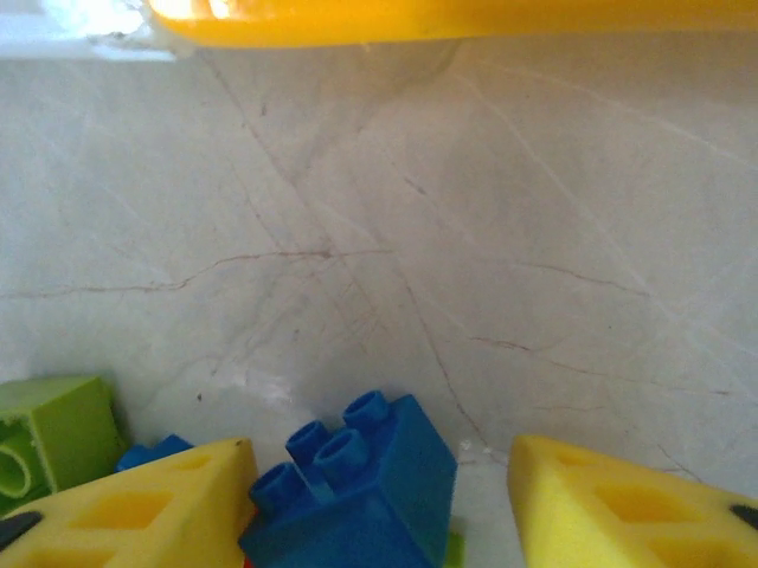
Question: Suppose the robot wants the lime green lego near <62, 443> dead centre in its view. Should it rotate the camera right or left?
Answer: left

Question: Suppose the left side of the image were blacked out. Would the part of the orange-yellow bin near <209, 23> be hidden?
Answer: yes

